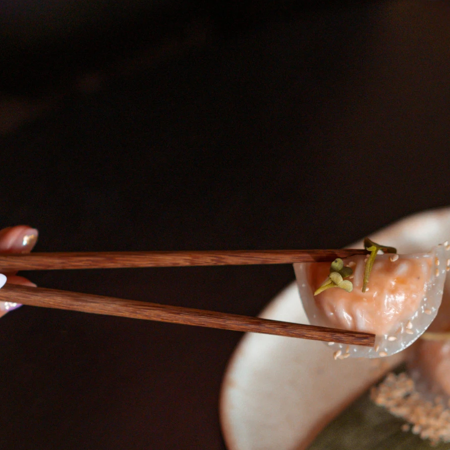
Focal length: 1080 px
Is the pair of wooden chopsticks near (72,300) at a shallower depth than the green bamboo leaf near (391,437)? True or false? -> true
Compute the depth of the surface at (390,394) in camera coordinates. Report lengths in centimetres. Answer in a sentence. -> The camera is separated from the surface at (390,394) by 44.7 cm.
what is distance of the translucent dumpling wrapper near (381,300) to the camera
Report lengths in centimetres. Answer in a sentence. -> The distance between the lens and the translucent dumpling wrapper near (381,300) is 37.9 cm.
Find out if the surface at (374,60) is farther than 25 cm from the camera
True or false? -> true
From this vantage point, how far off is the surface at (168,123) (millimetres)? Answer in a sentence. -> Measured from the camera, the surface at (168,123) is 556 mm away.
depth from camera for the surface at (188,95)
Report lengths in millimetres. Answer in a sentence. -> The camera is separated from the surface at (188,95) by 572 mm.
